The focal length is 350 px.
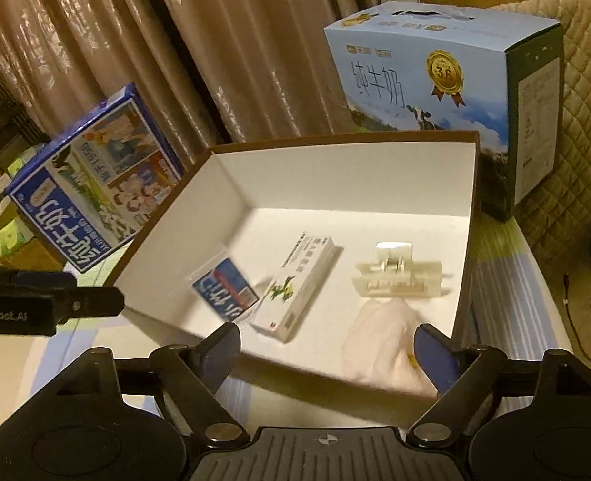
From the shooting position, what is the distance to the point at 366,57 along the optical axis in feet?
1.262

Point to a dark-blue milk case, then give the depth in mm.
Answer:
[95,181], 523 mm

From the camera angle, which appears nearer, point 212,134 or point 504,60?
point 504,60

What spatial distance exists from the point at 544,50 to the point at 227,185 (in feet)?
1.418

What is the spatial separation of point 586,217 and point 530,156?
0.366m

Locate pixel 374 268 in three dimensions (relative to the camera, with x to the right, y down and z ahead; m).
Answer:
(0.076, 0.027, 0.339)

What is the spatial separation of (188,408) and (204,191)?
0.425 meters

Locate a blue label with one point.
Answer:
[225,284]

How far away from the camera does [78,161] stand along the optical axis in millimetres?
490

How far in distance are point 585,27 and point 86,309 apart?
2.135 feet

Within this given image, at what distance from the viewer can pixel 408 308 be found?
0.972ft

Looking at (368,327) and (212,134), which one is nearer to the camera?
(368,327)

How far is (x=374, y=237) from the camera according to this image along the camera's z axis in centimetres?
41.0

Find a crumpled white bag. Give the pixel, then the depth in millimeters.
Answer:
(380, 348), 279 millimeters

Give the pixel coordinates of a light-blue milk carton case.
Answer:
(423, 72)

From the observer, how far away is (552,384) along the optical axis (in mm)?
60

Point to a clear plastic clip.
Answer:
(396, 279)

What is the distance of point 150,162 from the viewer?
0.549 metres

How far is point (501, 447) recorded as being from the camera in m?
0.046

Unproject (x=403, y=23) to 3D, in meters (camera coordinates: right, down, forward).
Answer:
(0.114, -0.241, 0.327)

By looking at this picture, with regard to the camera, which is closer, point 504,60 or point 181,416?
point 181,416

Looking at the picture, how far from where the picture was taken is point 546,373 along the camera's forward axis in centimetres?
6.5
